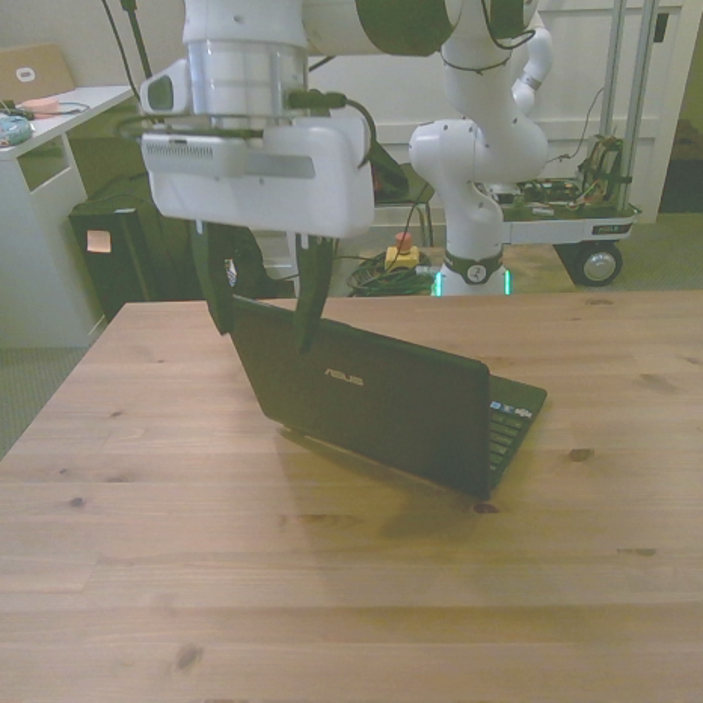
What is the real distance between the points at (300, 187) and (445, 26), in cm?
16.3
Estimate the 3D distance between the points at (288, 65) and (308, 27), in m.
0.074
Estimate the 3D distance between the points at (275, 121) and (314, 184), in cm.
5.3
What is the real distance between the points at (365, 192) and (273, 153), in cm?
7.2
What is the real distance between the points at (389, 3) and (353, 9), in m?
0.031
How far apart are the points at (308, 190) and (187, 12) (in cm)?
13.8
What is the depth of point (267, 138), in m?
0.409
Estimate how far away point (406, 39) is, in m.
0.426
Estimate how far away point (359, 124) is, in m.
0.387
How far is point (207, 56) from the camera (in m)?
0.383
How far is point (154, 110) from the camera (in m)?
0.436
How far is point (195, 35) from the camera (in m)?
0.383
